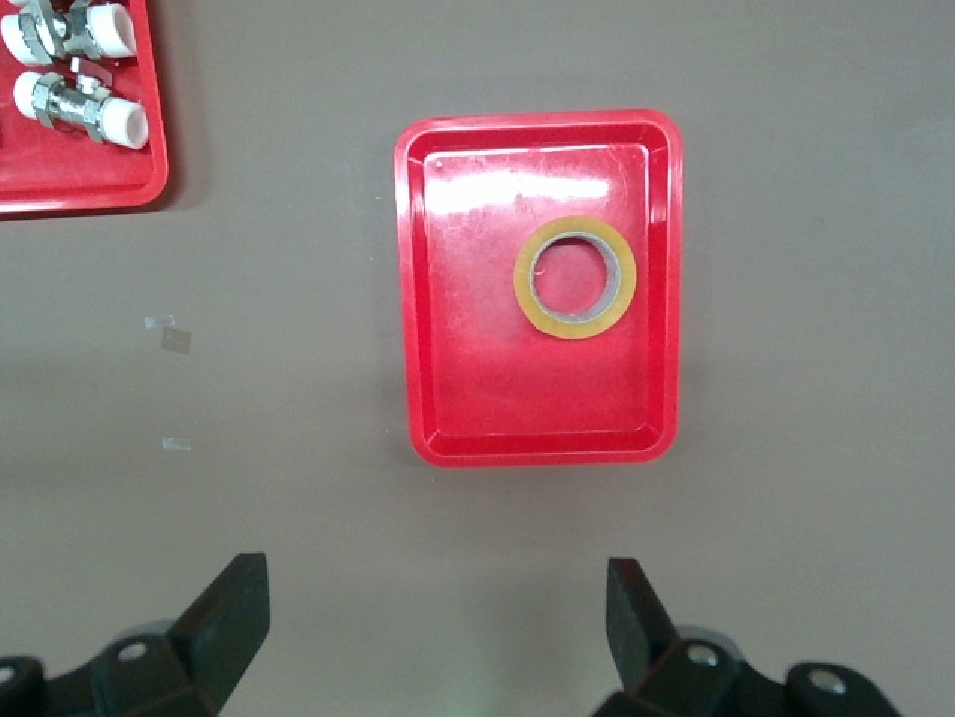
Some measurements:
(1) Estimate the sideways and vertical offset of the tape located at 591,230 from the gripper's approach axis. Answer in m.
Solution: right 0.113 m; up 0.134 m
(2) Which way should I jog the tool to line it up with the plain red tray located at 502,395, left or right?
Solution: right
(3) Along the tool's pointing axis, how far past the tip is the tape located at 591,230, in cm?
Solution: 36.8 cm
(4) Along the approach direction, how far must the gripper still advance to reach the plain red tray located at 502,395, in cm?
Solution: 43.0 cm
